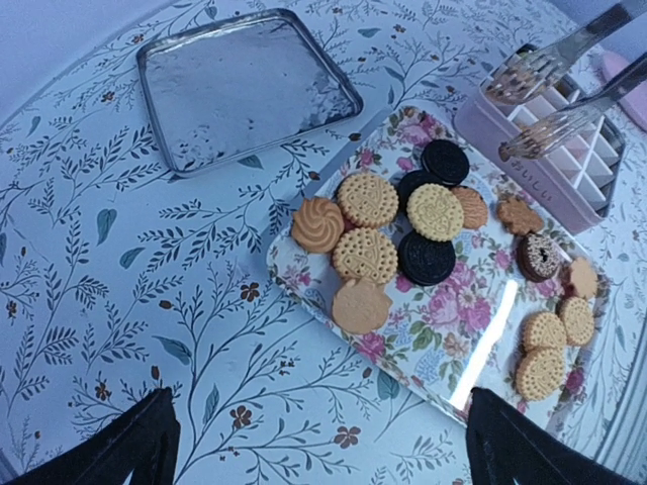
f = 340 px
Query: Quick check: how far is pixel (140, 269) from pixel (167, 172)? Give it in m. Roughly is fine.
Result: 0.08
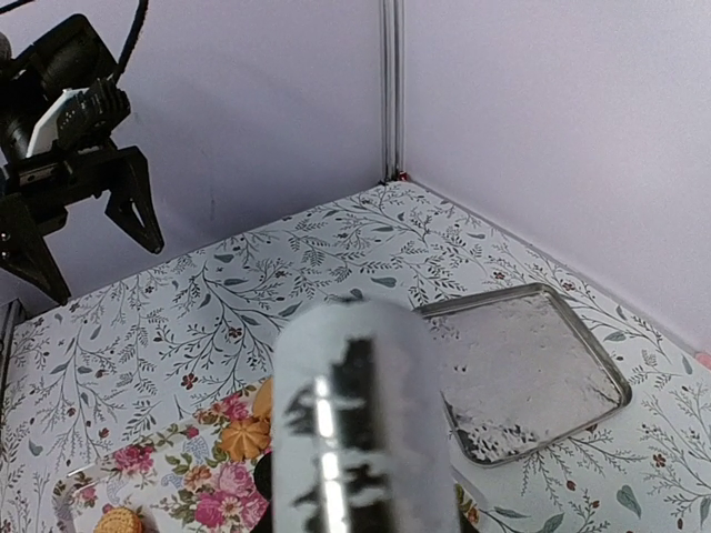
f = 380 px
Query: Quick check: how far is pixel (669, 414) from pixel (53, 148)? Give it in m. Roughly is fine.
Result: 0.57
